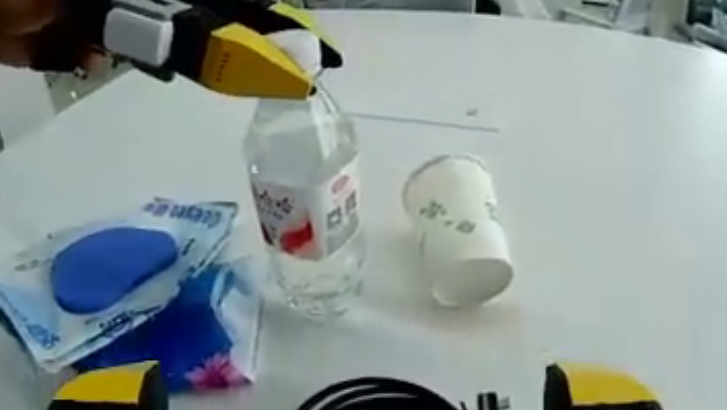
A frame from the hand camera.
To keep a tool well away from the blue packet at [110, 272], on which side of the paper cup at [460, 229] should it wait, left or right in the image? right
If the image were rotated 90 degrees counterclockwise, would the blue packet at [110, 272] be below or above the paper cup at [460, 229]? below
